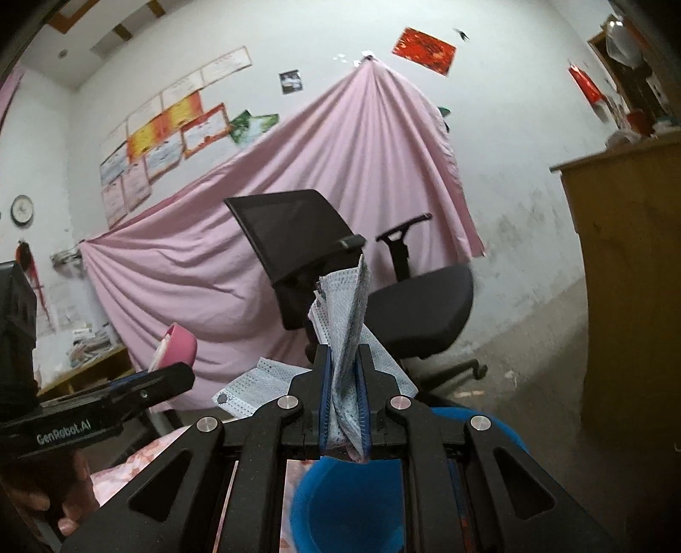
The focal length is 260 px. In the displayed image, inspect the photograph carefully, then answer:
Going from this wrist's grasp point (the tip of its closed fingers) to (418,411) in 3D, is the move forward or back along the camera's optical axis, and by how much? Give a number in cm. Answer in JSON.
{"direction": "back", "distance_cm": 5.9}

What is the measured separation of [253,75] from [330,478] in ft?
5.128

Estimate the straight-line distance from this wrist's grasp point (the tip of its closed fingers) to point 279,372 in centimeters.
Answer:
3.5

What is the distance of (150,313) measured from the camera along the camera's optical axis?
3.368ft

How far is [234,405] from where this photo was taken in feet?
0.369

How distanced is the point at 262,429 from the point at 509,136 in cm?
157.1

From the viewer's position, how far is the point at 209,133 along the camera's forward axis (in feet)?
3.322

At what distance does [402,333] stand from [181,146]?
1.318m

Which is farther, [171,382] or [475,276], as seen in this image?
[475,276]

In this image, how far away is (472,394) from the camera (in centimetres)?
85.6

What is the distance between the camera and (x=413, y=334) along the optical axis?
47.7 centimetres

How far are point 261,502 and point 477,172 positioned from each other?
134.3 cm

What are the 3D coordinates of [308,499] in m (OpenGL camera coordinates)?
(-0.035, -0.260, -0.234)

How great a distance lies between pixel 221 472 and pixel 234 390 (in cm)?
6.9

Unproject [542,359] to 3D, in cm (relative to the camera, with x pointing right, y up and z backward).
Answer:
(84.8, -31.5, -80.5)

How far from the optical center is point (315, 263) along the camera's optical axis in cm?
46.7

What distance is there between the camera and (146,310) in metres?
1.021

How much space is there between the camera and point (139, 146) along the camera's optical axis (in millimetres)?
1003

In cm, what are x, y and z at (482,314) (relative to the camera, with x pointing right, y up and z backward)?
(69.8, -15.2, -112.8)

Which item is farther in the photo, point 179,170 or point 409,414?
point 179,170

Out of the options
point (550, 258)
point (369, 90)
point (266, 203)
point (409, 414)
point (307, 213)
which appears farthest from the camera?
point (550, 258)

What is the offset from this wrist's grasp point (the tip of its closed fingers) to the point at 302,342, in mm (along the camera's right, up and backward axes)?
(-148, -208, -941)

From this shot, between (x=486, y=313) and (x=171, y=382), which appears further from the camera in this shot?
(x=486, y=313)

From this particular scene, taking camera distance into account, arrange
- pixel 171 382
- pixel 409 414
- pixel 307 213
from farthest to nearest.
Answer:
pixel 307 213 → pixel 171 382 → pixel 409 414

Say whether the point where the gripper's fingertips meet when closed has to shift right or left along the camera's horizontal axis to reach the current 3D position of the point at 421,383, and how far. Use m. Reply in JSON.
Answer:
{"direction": "right", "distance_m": 0.292}

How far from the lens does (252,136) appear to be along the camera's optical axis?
3.348 feet

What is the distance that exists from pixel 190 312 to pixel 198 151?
0.768m
